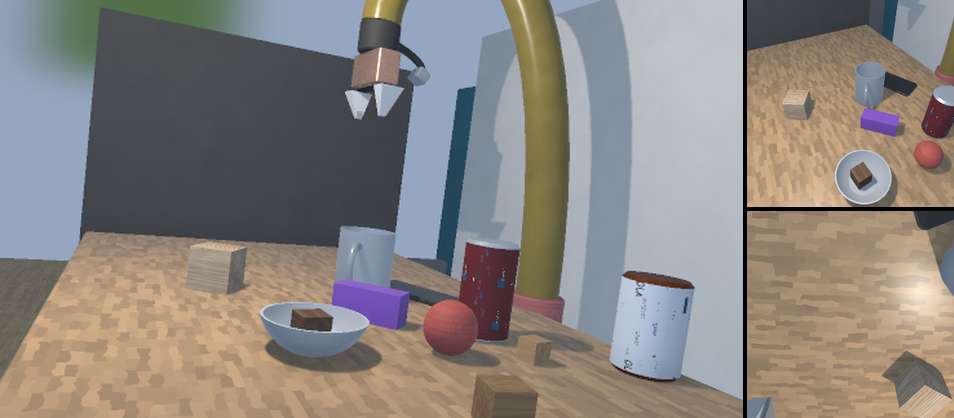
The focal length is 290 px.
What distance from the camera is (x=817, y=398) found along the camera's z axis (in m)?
0.513

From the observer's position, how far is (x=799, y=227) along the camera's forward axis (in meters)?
0.357

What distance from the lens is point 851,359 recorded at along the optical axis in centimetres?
46.8

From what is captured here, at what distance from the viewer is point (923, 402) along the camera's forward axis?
44.0 cm

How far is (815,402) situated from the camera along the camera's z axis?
519 mm

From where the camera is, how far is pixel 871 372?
1.588ft

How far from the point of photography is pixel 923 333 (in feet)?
1.458

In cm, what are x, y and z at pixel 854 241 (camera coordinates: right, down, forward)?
(0.5, -9.3, 36.7)

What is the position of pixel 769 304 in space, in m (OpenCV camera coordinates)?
(-0.115, -0.014, 0.412)

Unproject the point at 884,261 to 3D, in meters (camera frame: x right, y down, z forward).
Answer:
(0.045, -0.071, 0.382)

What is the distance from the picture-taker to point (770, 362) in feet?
1.537

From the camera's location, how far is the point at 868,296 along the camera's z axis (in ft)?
1.341
